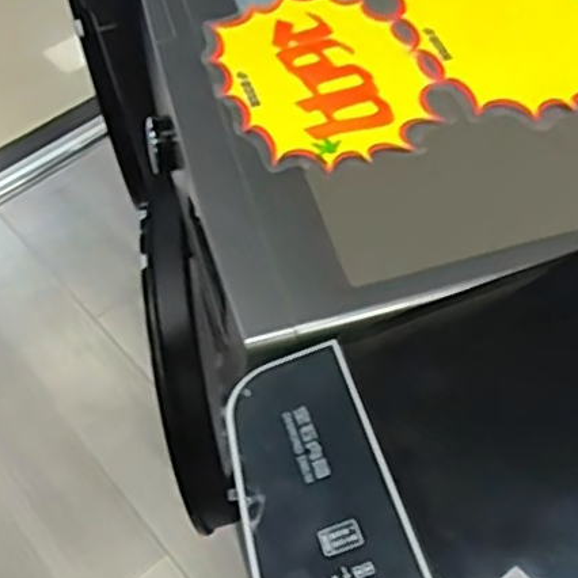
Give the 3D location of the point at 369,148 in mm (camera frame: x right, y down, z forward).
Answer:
(63, -109, 631)

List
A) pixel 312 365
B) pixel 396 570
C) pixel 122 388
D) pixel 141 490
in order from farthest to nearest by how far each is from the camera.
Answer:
1. pixel 122 388
2. pixel 141 490
3. pixel 312 365
4. pixel 396 570

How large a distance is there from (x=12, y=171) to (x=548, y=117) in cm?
192.5

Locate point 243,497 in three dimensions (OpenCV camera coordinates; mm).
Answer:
(-24, 110, 409)

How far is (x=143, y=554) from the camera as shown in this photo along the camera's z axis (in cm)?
146.6

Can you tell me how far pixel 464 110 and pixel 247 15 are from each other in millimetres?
252

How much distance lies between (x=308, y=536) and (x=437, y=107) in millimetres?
399

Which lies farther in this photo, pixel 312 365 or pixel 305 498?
pixel 312 365

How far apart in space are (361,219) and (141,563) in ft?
3.598

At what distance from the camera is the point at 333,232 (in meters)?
0.577

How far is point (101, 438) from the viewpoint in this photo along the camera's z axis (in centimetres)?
160.8

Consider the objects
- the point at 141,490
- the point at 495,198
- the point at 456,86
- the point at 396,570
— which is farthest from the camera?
the point at 141,490

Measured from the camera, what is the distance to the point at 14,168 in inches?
89.33

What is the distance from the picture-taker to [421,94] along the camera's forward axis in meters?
0.674

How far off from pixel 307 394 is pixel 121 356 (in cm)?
135.5

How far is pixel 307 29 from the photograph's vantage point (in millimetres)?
768

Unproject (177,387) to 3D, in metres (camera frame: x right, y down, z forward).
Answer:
(-0.116, 0.102, 0.809)

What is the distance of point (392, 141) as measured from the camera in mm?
636

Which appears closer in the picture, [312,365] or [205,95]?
[312,365]

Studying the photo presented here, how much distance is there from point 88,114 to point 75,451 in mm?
1153

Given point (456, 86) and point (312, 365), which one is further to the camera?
point (456, 86)

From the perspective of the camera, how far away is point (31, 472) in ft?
5.207

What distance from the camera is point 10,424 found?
170.9 centimetres
